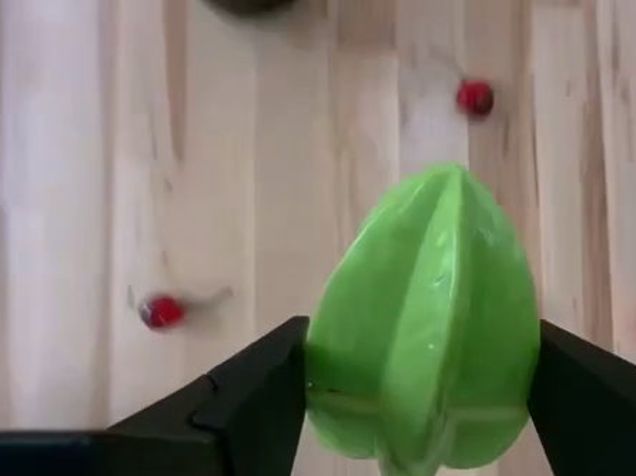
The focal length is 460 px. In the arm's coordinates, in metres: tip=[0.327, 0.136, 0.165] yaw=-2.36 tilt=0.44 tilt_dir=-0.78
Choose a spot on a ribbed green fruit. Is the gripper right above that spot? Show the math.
Ribbed green fruit: at (424, 321)
Going straight down, the gripper lands at: (423, 341)
Error right in the picture: about -0.002 m
Error up in the picture: about 0.006 m
Picture right, in the arm's axes = (cos(yaw), sin(yaw)) = (cos(-2.36), sin(-2.36)) = (-0.710, -0.704)
Picture up, in the arm's axes = (-sin(yaw), cos(yaw)) = (0.704, -0.710)
Move = error right * picture right + error up * picture up = -0.002 * (-0.710, -0.704) + 0.006 * (0.704, -0.710) = (0.006, -0.003) m
Goal = tip + move = (0.327, 0.136) + (0.006, -0.003) = (0.333, 0.133) m
Length of the move = sqrt(0.006^2 + (-0.003)^2) = 0.007 m
Lined up (within 0.02 m)? 0.007 < 0.02, so yes
